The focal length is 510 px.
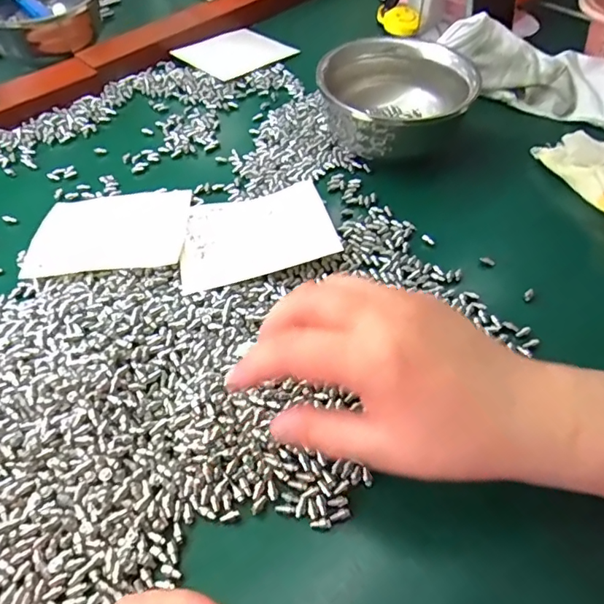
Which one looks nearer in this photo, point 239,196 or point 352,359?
point 352,359

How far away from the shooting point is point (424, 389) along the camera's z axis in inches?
7.83

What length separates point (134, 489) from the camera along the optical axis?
0.258m

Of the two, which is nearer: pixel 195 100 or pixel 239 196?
pixel 239 196

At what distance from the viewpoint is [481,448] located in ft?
0.679

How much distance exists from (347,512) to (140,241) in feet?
0.771

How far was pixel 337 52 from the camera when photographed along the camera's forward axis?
0.410 meters

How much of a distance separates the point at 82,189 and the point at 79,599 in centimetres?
30.2

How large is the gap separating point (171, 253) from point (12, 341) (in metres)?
0.114

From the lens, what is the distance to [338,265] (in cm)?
36.0

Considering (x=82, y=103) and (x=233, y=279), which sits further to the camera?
(x=82, y=103)

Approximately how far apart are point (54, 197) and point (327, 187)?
0.725 ft

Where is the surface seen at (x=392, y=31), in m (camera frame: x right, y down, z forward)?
(0.103, -0.310, 0.582)

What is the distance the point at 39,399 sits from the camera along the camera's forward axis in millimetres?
278

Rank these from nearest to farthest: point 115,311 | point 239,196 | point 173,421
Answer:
point 173,421
point 115,311
point 239,196

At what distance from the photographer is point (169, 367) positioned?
0.306 m

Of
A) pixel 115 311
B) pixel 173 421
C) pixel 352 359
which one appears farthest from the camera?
pixel 115 311

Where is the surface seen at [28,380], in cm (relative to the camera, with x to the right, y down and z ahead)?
(-15.5, 4.4, 28.9)

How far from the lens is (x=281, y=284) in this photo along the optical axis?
345mm

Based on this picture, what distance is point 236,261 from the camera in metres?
0.353

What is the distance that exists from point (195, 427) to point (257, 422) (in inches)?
1.33

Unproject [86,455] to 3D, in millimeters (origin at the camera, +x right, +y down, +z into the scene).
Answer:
(-112, 80, 264)

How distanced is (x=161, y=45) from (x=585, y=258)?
0.473 m
